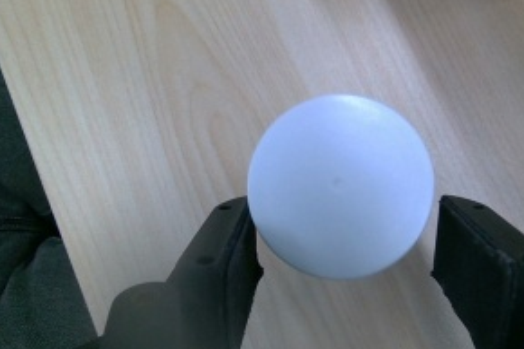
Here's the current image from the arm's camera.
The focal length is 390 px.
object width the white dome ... 4.0 cm
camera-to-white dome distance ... 8.5 cm
